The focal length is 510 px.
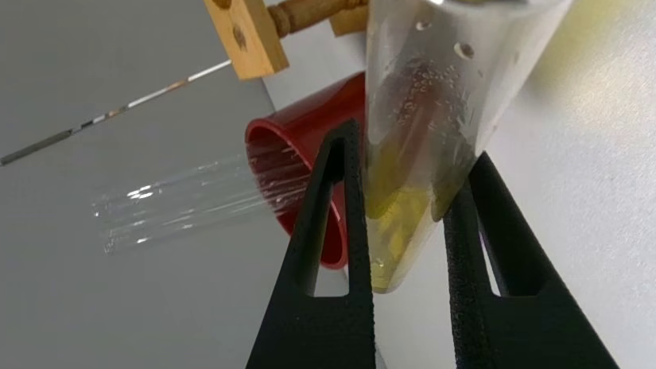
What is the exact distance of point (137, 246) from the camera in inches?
16.17

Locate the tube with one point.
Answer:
(458, 34)

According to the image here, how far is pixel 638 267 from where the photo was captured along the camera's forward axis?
8.61 inches

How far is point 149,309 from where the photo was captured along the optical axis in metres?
0.424

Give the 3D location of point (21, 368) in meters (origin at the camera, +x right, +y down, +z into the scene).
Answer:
(-0.218, 0.131, 0.384)

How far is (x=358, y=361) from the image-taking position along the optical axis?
0.073 meters

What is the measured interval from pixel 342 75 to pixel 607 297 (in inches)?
7.88

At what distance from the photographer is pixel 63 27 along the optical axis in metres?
0.362

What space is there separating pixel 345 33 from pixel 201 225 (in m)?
0.223

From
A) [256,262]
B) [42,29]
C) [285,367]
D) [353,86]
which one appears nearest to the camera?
[285,367]

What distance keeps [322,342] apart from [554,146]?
0.599 feet

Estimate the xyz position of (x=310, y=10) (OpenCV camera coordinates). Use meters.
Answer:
(-0.007, -0.077, 0.223)

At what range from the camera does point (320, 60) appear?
0.346m

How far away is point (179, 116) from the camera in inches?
16.16

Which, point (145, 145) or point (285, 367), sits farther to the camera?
point (145, 145)

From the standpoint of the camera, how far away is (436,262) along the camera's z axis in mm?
359
